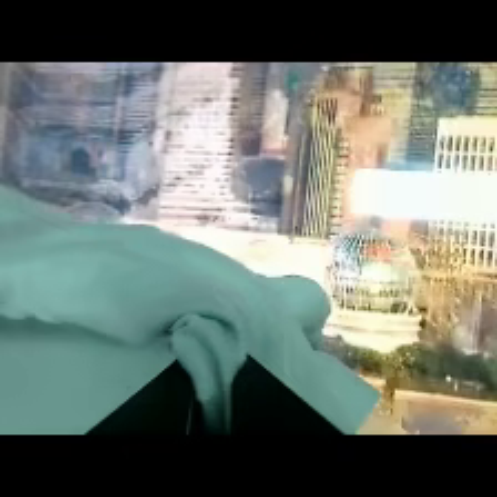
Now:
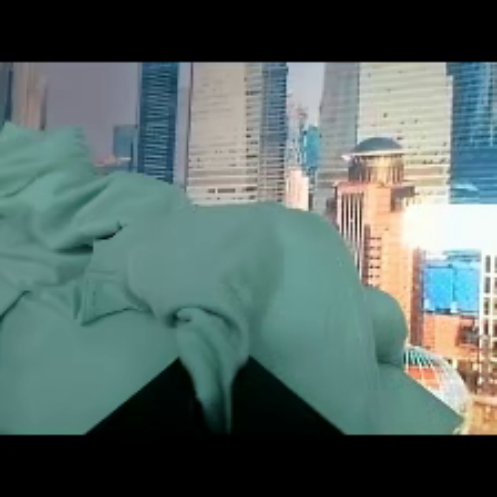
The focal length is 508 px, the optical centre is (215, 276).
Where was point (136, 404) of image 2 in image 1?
on the gripper
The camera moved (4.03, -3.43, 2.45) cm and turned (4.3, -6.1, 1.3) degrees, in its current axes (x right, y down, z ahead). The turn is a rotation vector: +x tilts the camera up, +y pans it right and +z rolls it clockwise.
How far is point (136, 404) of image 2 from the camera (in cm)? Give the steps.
Match in image 1: it moves with the camera, so can't triangulate
Estimated depth ≈ 14.0 cm
